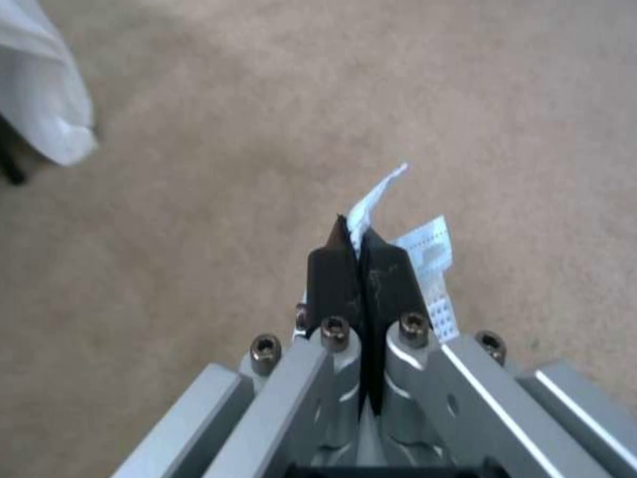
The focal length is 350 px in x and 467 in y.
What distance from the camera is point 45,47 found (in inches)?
25.16

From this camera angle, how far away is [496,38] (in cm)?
105.1

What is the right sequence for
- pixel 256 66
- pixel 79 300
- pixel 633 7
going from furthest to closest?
pixel 633 7 → pixel 256 66 → pixel 79 300

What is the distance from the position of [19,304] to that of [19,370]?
9.8 centimetres

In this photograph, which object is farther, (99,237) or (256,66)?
(256,66)

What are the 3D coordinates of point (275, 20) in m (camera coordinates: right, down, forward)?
(-0.138, -0.522, 1.102)

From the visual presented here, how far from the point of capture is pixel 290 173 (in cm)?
72.5

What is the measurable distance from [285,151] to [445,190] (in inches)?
13.55

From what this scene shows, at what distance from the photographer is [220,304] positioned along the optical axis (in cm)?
56.3

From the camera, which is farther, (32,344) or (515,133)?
(515,133)

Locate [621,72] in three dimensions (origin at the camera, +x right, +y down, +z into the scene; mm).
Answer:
(835, -345, 947)

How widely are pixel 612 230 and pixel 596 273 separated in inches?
4.11

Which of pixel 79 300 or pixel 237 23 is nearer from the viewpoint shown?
pixel 79 300

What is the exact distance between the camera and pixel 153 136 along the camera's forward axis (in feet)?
2.572

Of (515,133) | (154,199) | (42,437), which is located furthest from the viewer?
(515,133)

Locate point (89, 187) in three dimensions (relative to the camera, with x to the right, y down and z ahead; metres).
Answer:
(-0.463, -0.077, 0.697)

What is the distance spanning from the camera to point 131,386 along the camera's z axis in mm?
491

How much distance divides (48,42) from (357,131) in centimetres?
61.8

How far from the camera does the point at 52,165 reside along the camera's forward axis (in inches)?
28.76

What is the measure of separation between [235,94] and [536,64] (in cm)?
83.5

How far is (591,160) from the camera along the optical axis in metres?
0.752

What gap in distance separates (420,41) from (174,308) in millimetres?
893

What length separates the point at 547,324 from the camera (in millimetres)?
545
